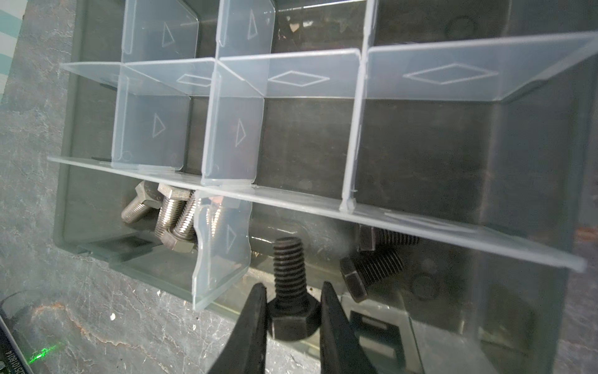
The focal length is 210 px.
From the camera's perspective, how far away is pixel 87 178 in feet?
0.589

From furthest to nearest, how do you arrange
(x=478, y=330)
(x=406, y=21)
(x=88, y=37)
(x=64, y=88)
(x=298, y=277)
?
(x=64, y=88) → (x=88, y=37) → (x=406, y=21) → (x=478, y=330) → (x=298, y=277)

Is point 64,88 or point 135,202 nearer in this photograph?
point 135,202

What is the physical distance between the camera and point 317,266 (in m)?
0.145

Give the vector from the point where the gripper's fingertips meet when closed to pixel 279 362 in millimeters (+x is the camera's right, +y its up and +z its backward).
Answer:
(-10, -76, -61)

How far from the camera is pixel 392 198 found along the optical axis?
0.426 feet

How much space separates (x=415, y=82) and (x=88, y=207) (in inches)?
10.22

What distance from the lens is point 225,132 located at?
12.0 cm

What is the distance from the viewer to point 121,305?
212 mm

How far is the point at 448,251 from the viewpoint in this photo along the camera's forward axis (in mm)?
119

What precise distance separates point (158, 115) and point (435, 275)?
0.209 metres

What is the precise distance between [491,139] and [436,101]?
0.112ft

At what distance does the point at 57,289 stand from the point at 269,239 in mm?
290

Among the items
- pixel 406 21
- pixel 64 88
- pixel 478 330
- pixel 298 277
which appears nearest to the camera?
pixel 298 277

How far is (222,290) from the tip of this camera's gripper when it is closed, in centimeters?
5.5

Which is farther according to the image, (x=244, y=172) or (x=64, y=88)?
(x=64, y=88)

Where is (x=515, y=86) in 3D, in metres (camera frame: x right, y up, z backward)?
(0.100, 0.039, -0.094)

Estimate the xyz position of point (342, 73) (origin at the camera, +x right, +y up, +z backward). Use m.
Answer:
(0.024, 0.049, -0.103)

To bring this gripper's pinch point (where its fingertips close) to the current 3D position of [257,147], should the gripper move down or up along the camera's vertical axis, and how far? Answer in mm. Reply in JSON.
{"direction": "up", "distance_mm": 72}

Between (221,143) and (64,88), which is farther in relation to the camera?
(64,88)

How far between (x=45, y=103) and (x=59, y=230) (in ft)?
0.696

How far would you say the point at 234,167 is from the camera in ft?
0.431

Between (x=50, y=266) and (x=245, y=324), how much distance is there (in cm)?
34.1

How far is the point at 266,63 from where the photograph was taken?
0.104 metres

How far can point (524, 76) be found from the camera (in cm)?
8.6

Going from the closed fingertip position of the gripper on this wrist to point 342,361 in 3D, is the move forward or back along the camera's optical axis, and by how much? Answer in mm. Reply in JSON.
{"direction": "back", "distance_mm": 38}

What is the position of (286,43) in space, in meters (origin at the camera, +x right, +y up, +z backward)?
(-0.005, 0.094, -0.154)
